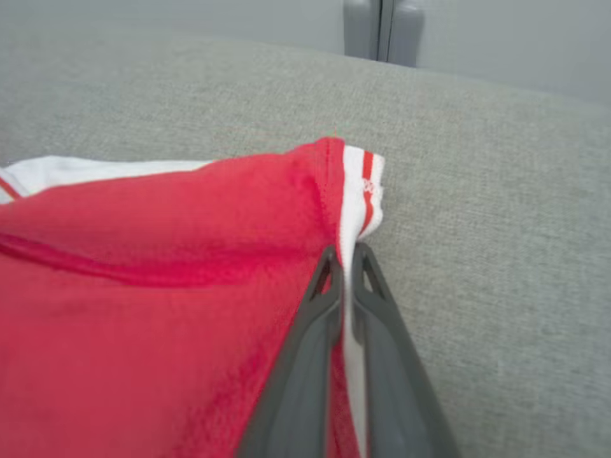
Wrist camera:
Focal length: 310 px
depth separation point [576, 369] to point [298, 73]: 93 millimetres
distance from camera to point [471, 49]: 396 millimetres
camera-nearest of point [598, 271] and point [204, 158]: point [598, 271]
depth to point [584, 20]: 315 millimetres
point [107, 171] depth: 174 millimetres
spatial distance point [107, 171] to point [584, 20]: 489 millimetres
